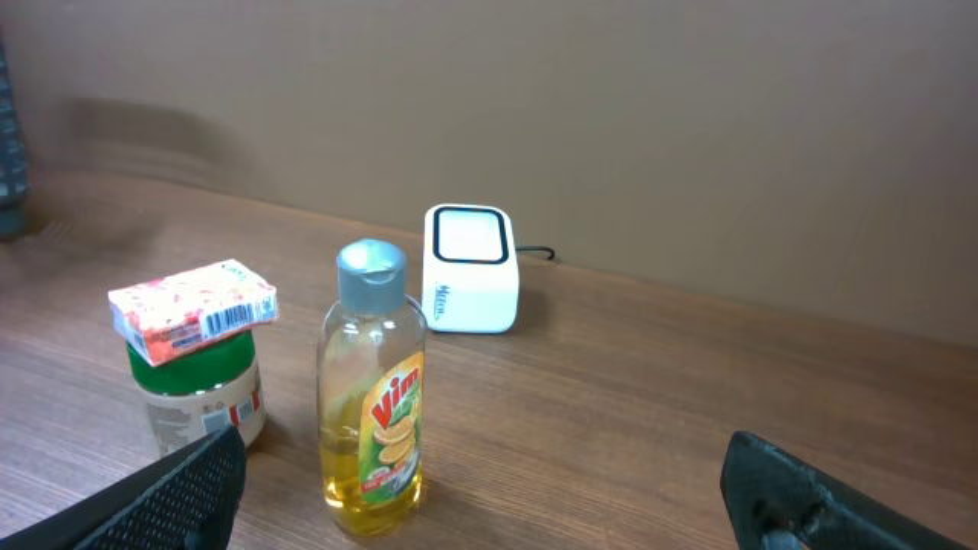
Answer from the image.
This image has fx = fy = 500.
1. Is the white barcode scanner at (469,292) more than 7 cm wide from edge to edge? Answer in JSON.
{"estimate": true}
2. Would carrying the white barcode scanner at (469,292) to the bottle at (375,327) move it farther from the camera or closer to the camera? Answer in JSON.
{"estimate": "closer"}
